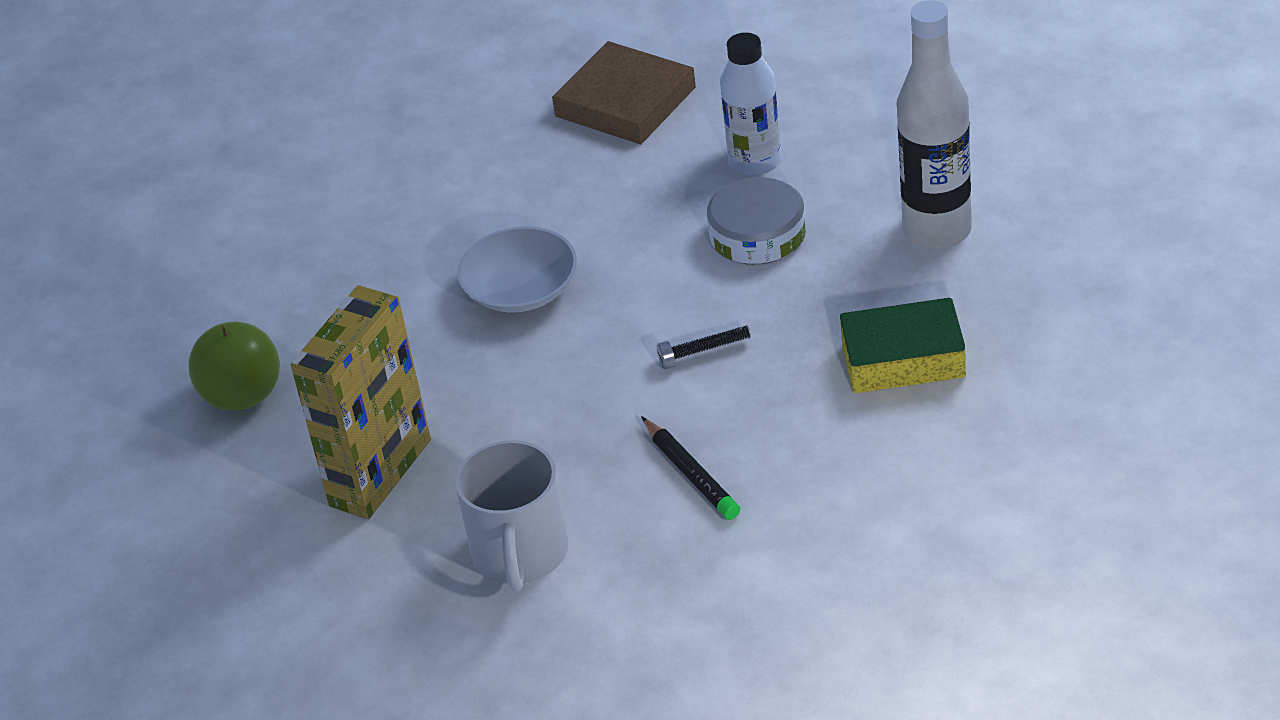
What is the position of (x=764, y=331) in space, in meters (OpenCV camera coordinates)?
(0.105, -0.024, 2.215)

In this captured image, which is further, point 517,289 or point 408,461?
point 517,289

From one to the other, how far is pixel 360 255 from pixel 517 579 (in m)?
0.472

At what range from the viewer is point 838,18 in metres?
2.523

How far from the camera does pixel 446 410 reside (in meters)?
2.186

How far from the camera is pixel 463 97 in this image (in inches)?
98.22

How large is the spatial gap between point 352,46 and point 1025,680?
1.022 metres

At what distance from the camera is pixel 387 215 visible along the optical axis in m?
2.379

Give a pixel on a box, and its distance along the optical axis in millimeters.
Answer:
(362, 401), 2044 millimeters

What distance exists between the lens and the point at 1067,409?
6.925 ft

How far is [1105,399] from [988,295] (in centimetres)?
15.7

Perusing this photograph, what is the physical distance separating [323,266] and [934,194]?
1.794 feet

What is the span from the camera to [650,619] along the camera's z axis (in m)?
1.996

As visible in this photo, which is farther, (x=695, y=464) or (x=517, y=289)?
(x=517, y=289)

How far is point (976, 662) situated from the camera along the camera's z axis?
1932mm

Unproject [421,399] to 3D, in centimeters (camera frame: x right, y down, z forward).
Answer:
(-17.7, 3.2, 212.9)

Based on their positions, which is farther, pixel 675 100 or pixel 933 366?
pixel 675 100

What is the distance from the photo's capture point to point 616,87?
244.0cm
